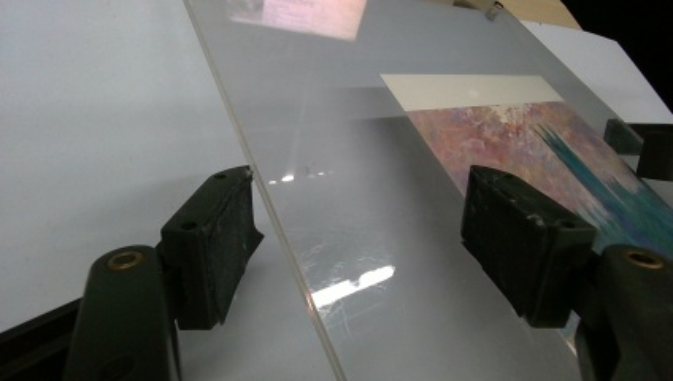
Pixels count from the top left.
Q1. Find the depth of the spot at pixel (415, 326).
A1. About 0.132 meters

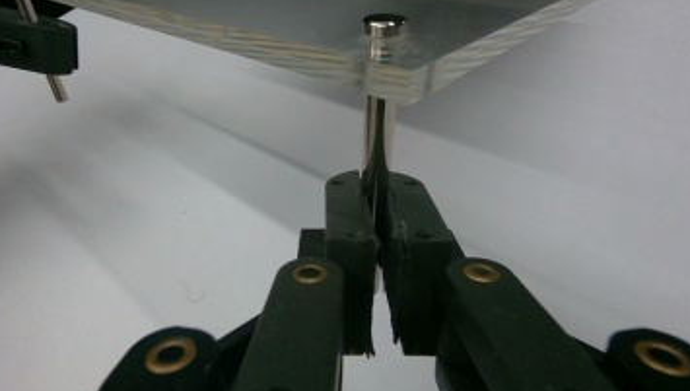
Q2. Find the depth of the spot at pixel (654, 189).
A2. About 0.176 meters

